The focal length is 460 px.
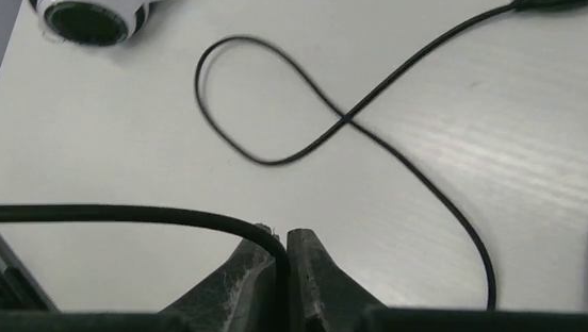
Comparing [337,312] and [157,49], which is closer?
[337,312]

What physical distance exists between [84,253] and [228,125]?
20.2 centimetres

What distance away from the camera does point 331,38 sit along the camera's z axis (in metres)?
0.300

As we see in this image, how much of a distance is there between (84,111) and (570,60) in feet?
1.391

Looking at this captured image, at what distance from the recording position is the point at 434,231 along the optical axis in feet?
0.783

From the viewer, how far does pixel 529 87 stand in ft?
0.736

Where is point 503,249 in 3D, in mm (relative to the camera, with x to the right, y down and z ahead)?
(100, 40, 218)

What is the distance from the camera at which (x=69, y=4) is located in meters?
0.364

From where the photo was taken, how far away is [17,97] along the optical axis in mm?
567

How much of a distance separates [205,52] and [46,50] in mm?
281

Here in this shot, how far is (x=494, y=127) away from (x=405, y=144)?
47 mm

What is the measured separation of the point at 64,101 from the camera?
19.50 inches

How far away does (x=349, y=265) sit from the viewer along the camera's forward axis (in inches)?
10.36

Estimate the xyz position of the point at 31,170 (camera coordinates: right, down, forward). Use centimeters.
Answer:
(-29.6, 0.5, 51.3)

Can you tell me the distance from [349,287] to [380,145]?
180 mm

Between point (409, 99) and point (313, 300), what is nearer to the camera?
point (313, 300)

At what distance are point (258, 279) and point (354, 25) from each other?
0.230 metres

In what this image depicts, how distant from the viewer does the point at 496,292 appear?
0.709 feet

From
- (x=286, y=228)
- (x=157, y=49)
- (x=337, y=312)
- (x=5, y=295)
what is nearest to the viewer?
(x=337, y=312)

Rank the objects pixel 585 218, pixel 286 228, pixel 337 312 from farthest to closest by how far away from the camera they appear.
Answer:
pixel 286 228 > pixel 585 218 > pixel 337 312

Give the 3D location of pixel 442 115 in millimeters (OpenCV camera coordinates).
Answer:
(80, -27, 248)

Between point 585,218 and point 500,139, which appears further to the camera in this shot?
point 500,139

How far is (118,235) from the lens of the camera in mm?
398
